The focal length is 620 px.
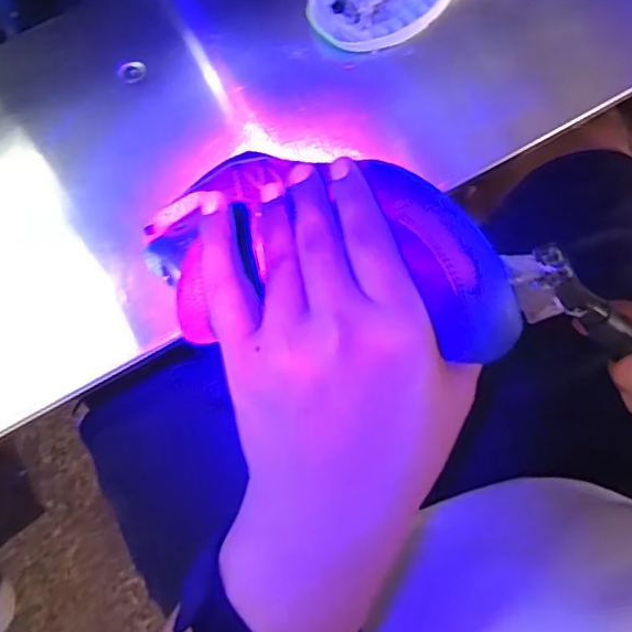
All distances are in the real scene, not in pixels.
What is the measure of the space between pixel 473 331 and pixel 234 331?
0.094 metres

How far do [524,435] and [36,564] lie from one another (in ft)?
3.479

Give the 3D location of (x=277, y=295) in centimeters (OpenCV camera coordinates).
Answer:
(-1.4, -1.1, 26.2)

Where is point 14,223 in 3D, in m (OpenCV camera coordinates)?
(-0.247, -0.084, 0.546)

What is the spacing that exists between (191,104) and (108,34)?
11.2 centimetres

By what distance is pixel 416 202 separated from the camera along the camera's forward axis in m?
0.264

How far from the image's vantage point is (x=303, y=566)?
0.860ft

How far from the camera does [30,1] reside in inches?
18.52

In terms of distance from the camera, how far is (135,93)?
0.550 m

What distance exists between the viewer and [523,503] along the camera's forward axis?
0.428 m

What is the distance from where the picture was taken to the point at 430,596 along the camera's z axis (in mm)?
398

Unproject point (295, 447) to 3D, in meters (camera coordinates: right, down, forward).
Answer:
(-0.005, 0.045, 0.251)

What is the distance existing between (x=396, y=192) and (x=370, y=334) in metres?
0.073

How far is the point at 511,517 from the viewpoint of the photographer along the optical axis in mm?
419

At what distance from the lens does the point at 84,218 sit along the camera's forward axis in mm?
587

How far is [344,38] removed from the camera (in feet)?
1.329
